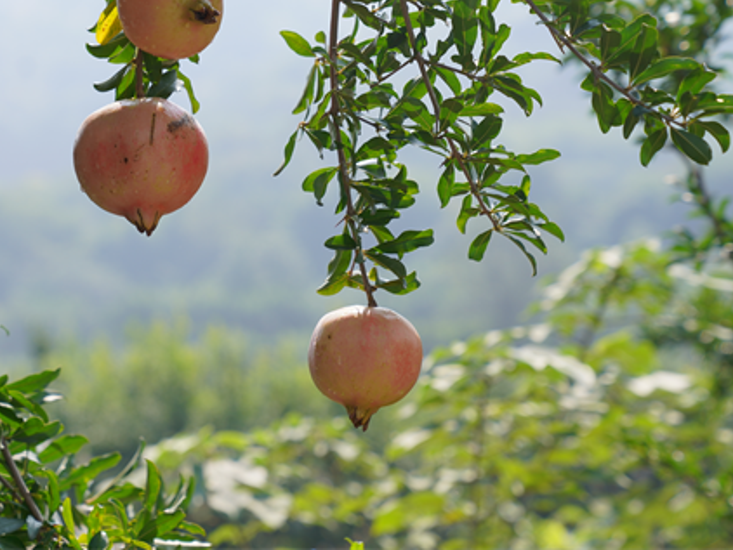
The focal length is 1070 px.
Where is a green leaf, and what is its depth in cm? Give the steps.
Pixel: (666, 68)
Edges: (634, 78), (700, 63)
Size in pixels = sqrt((700 - 634)^2 + (78 - 63)^2) = 68 px
Physical size: about 4.8 cm
Depth = focal length * physical size / size in pixels = 1070 * 4.8 / 68 = 75.5 cm
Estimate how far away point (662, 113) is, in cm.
75.1
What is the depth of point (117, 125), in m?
0.727
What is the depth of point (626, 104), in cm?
76.9
